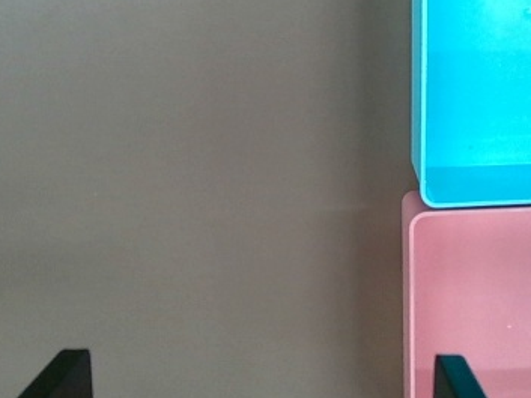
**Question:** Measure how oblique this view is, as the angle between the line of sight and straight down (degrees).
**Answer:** 17

